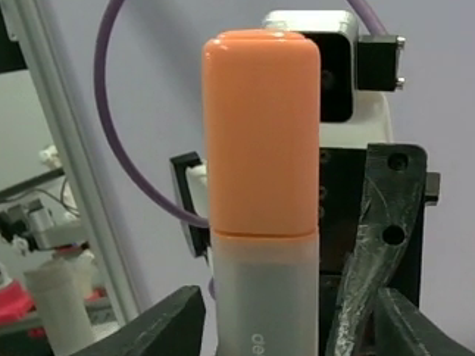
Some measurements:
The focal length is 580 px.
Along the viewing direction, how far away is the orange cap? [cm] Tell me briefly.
Measured from the camera, the orange cap is 11.2 centimeters away.
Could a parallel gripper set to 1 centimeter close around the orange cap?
no
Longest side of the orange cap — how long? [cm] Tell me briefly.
At its longest, the orange cap measures roughly 4.2 centimeters.
